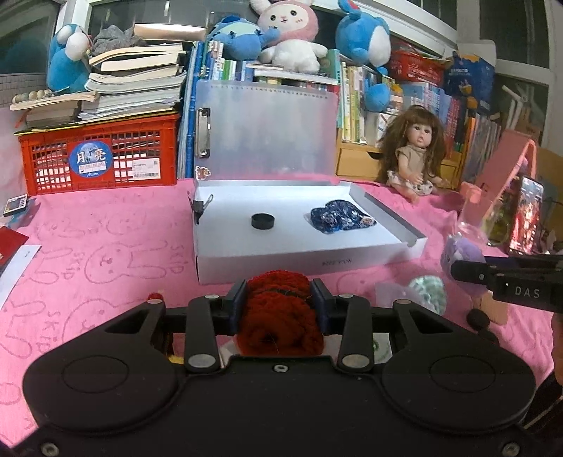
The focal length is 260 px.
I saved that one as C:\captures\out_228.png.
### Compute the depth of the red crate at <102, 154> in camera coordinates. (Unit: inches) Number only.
17.0

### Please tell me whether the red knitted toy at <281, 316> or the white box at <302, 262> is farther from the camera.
white box

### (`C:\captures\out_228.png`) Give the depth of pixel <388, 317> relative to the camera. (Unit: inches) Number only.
3.4

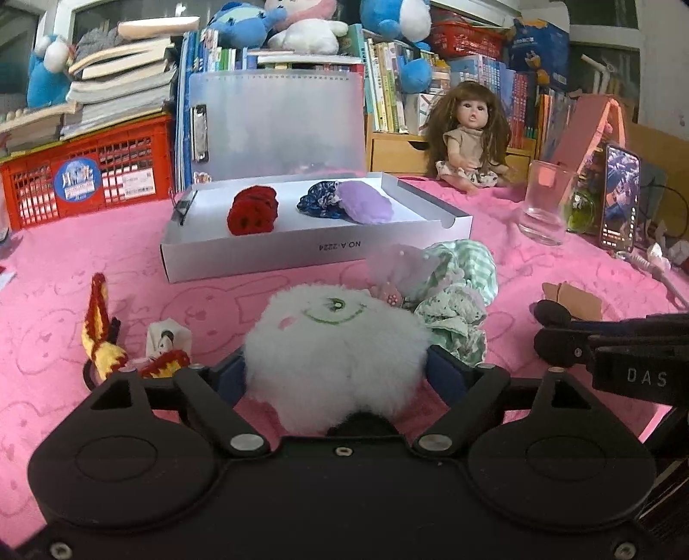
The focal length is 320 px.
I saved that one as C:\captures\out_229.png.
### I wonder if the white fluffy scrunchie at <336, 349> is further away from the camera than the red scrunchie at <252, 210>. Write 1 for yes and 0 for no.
0

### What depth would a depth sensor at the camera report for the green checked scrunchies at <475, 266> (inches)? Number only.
7.5

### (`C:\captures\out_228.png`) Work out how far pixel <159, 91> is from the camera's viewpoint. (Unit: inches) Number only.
16.2

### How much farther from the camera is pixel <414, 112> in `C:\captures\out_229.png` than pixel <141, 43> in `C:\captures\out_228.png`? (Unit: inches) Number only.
9.8

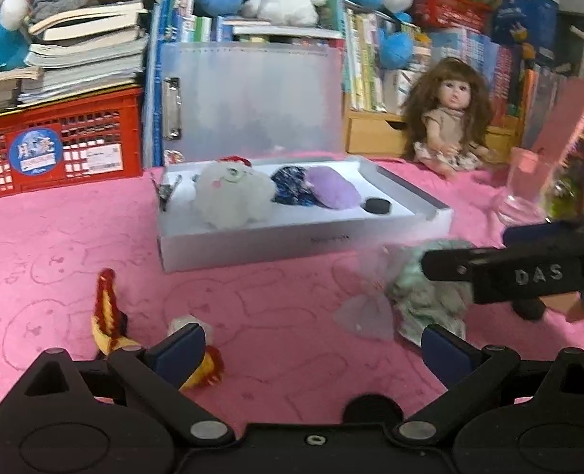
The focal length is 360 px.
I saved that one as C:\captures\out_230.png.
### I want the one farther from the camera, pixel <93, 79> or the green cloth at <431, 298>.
pixel <93, 79>

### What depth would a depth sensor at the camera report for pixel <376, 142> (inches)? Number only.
26.9

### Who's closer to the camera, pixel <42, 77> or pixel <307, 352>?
pixel <307, 352>

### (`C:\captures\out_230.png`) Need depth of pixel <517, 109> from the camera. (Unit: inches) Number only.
30.3

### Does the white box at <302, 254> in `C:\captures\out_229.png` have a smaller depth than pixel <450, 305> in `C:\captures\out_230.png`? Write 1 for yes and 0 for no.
0

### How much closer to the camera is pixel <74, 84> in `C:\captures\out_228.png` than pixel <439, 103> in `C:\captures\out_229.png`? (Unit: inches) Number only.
8.8

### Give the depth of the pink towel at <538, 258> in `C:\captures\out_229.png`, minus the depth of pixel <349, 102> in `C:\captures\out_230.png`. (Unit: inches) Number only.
-13.1

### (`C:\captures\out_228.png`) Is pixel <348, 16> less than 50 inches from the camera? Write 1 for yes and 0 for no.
1

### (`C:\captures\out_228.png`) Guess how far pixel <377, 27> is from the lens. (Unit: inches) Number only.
21.2

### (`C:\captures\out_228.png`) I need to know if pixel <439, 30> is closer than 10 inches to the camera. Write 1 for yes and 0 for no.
0

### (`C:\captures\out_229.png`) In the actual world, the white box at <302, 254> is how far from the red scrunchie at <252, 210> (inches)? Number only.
3.0

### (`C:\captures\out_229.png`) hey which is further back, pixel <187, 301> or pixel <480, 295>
pixel <187, 301>

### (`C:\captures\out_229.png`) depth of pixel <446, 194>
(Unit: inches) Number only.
20.3

